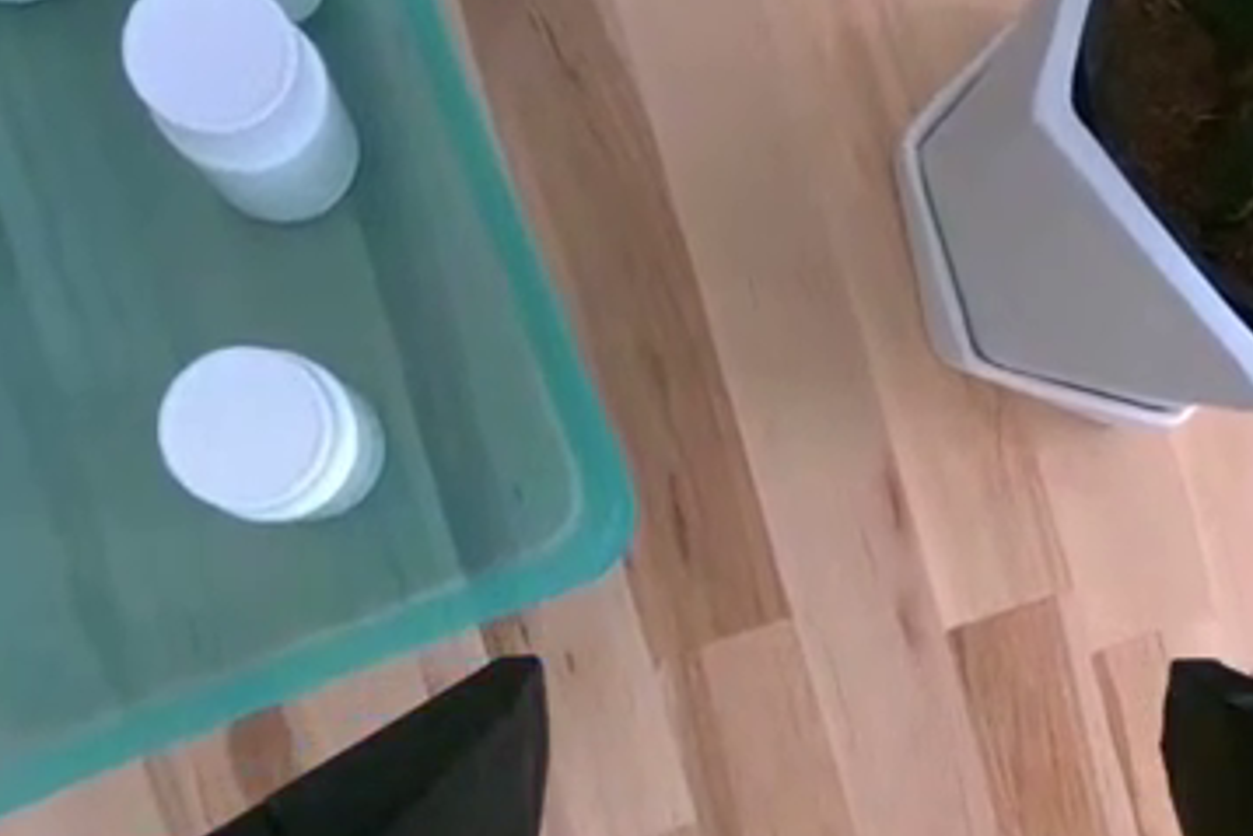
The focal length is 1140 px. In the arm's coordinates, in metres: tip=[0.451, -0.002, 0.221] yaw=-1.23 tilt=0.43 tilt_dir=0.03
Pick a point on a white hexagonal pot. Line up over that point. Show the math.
White hexagonal pot: pixel (1076, 309)
Going straight down, the gripper lands at: (696, 603)
Gap right in the image ≈ 0.079 m
Gap up in the image ≈ 0.070 m
Image right, in the arm's axes = (cos(yaw), sin(yaw)) = (cos(-1.23), sin(-1.23)) = (0.334, -0.942)
Image up, in the arm's axes = (-sin(yaw), cos(yaw)) = (0.942, 0.334)
Move = gap right × image right + gap up × image up = 0.079 × (0.334, -0.942) + 0.070 × (0.942, 0.334) = (0.092, -0.051) m
Target = tip + move = (0.451, -0.002) + (0.092, -0.051) = (0.543, -0.053) m
Distance to move = √(0.092² + (-0.051)²) = 0.105 m
Already lined up (within 0.02 m)? 0.105 ≥ 0.02, so no
